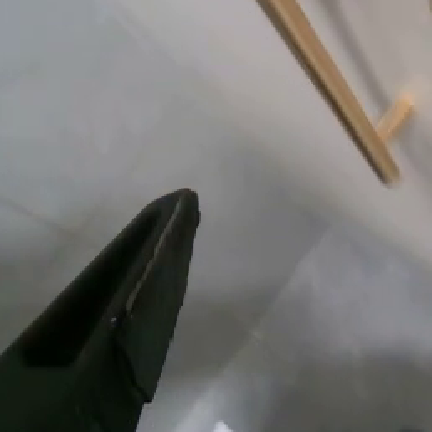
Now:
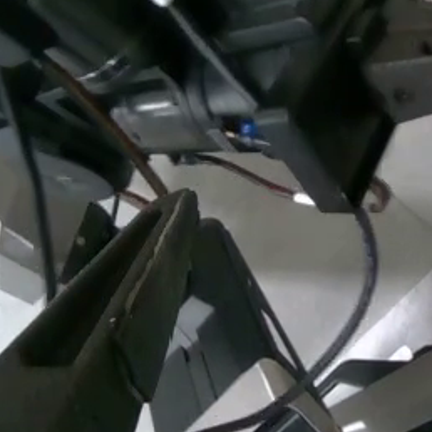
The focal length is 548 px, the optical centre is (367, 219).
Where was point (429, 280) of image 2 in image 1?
[233, 368]
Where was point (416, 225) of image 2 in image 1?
[211, 315]
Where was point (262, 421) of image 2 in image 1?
out of view
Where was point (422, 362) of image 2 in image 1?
out of view
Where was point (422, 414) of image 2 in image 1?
out of view
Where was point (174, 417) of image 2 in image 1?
out of view
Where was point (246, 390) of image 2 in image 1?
out of view
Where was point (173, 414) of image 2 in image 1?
out of view
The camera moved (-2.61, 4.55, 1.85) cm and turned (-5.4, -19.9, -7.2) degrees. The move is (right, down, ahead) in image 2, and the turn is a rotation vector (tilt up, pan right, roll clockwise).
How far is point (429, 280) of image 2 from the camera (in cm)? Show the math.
In image 1: (233, 368)
Lens distortion: small
Corrected for the turn = (233, 368) rotated by (5.4, 19.9, 7.2) degrees = (413, 305)
Parallax in y = 305 - 280 = 25 px
Pixels from centre = 305 - 219 = 86 px
Depth = (focal length · move down - pixels from centre · move ahead) / parallax = (548 · 4.55 - 86 · 1.85) / 25 = (2493.4 - 159.1) / 25 = 2334.3 / 25 = 93.4 cm
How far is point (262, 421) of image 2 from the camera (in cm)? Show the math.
In image 1: out of view, so can't triangulate
Depth by eye ≈ 43.8 cm
